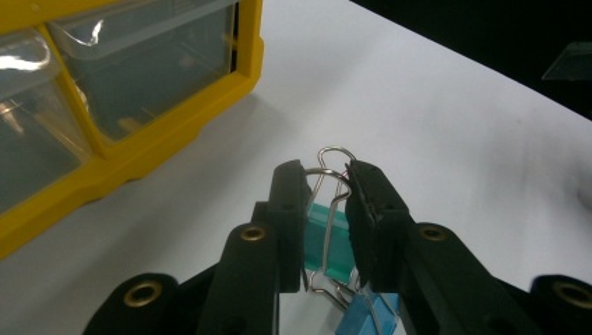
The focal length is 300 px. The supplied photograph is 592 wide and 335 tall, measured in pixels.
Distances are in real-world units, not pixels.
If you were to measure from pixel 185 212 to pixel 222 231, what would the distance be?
2.7cm

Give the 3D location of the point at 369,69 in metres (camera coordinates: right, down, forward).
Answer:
(0.080, -0.108, 0.332)

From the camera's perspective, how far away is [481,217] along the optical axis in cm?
23.8

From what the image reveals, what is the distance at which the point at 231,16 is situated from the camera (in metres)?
0.206

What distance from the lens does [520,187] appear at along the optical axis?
26.5cm

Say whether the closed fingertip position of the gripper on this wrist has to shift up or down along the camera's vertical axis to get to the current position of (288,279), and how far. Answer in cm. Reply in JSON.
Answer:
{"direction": "down", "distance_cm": 2.2}

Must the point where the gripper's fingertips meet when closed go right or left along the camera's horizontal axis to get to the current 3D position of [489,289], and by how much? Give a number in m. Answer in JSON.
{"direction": "right", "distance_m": 0.025}

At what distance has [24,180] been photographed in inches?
5.83

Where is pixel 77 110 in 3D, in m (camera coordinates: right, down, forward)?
(-0.107, -0.028, 0.147)

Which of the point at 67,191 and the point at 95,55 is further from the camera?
the point at 67,191

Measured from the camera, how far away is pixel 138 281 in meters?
0.061

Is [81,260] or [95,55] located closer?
[95,55]

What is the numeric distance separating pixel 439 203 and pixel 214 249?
17.3cm

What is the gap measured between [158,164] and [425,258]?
18.9 centimetres

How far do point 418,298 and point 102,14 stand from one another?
156mm

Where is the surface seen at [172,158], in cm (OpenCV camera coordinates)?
(-8.8, -0.7, 21.5)

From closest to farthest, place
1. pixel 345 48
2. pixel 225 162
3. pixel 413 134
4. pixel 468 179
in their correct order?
pixel 225 162 < pixel 468 179 < pixel 413 134 < pixel 345 48

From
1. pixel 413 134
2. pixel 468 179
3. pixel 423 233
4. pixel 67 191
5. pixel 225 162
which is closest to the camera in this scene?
pixel 423 233

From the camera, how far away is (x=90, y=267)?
16.3 cm

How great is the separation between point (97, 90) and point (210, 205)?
0.091 metres

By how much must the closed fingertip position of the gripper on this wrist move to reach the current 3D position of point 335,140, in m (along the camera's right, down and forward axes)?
(0.024, -0.031, 0.144)

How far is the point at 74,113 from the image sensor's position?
148 mm

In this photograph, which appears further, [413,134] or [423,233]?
[413,134]

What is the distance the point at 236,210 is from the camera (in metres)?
0.201

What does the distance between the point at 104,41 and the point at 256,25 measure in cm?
11.1

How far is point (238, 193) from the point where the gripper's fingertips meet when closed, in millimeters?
108

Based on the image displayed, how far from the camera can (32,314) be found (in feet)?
0.479
